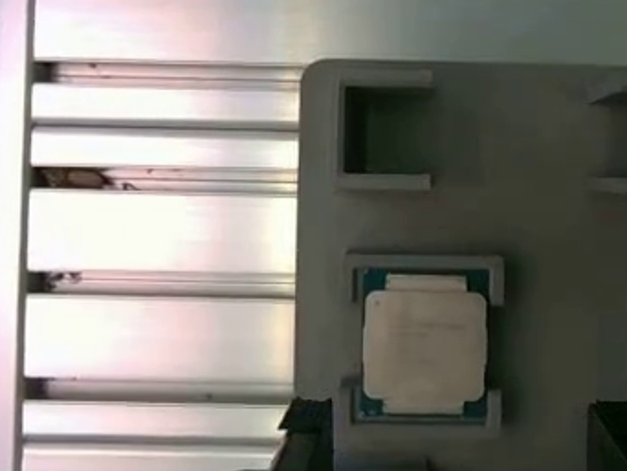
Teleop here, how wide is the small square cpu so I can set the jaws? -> about 4.4 cm
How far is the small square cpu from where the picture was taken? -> about 25.3 cm
